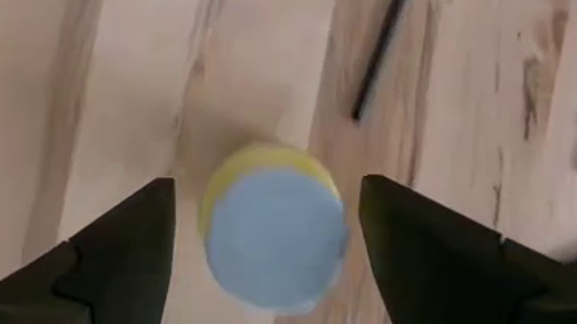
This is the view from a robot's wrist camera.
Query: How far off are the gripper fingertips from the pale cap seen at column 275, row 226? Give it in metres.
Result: about 0.018 m
